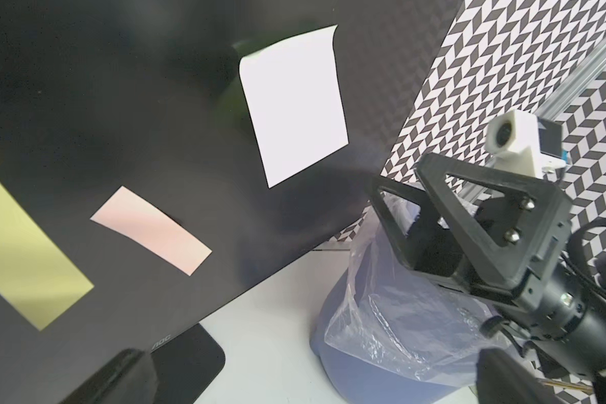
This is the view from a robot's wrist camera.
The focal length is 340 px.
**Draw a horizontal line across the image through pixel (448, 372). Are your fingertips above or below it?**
above

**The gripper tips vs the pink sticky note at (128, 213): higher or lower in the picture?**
lower

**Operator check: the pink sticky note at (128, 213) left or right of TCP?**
left

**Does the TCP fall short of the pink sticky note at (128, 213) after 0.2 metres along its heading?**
nope

